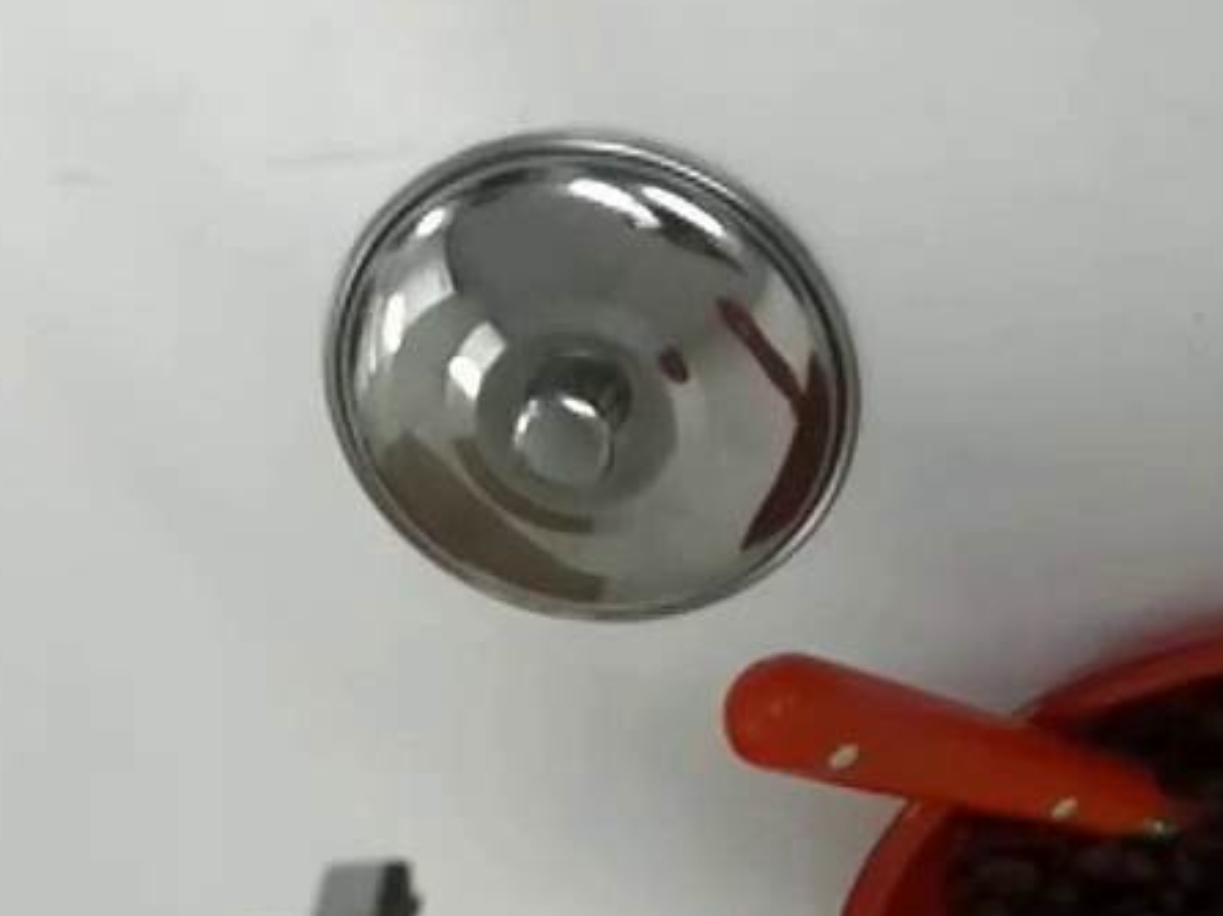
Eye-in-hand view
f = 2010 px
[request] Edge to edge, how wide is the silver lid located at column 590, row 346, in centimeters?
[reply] Roughly 9.1 cm
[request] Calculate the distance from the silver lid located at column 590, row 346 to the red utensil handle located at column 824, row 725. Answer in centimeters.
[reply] Roughly 10.4 cm
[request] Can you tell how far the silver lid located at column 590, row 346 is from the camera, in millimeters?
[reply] Roughly 335 mm
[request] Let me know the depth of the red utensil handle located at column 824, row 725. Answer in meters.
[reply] Roughly 0.257 m
